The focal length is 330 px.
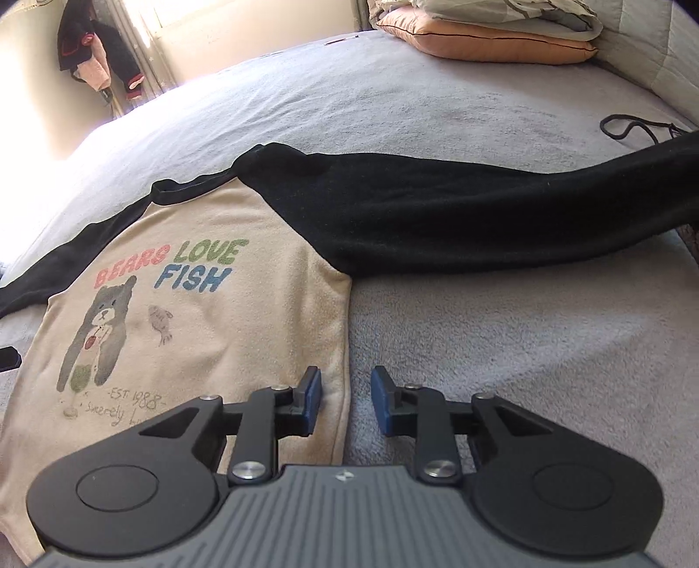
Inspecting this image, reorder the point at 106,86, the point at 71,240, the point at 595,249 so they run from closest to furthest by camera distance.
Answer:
the point at 595,249 → the point at 71,240 → the point at 106,86

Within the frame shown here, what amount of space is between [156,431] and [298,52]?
4.142ft

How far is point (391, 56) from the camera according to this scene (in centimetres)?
58.7

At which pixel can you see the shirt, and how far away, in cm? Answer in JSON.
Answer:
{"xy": [262, 332], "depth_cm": 18.0}

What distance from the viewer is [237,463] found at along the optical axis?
58 millimetres

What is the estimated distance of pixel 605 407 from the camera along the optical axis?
11.2 centimetres

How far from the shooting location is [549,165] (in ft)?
0.75

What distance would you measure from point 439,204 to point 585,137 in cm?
22.4

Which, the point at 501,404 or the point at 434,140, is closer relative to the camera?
the point at 501,404

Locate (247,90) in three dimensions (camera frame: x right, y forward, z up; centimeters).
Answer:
(-23.5, 64.1, 49.2)

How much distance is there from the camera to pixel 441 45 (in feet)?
1.46

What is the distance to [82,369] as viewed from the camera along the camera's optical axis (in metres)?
0.20

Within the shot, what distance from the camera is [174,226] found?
294mm

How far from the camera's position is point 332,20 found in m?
1.64

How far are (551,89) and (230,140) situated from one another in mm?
496

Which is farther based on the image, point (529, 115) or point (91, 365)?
point (529, 115)

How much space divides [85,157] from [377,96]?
127.0cm

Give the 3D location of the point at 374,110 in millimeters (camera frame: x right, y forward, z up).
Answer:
(37, 365, 236)
